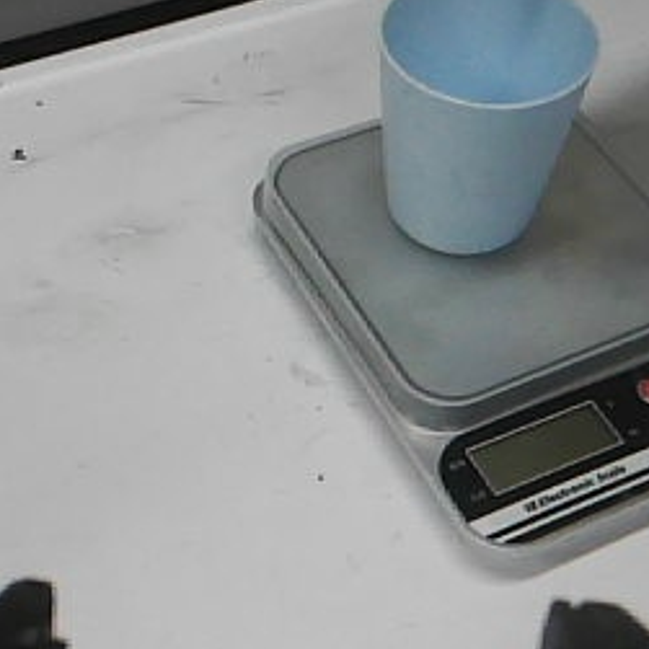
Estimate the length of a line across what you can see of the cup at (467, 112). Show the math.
Actual size ≈ 6.5 cm
Opposite edges: (383, 112), (575, 112)
Size in the image = 575 - 383 = 192 px
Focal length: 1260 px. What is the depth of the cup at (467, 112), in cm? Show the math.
Depth = focal length × actual size / size in the image = 1260 × 6.5 / 192 = 42.7 cm
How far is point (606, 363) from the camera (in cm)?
46.7
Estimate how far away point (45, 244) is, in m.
0.532
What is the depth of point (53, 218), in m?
0.542
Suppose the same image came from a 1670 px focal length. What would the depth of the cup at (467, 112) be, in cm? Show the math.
Depth = focal length × actual size / size in the image = 1670 × 6.5 / 192 = 56.5 cm
